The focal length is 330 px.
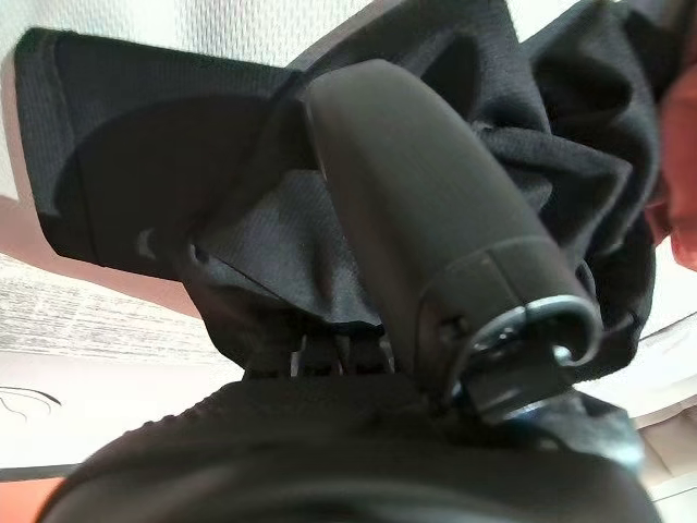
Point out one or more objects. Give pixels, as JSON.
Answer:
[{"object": "black cloth", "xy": [131, 186]}]

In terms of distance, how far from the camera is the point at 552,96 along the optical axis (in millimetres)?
166

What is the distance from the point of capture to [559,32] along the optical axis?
156mm
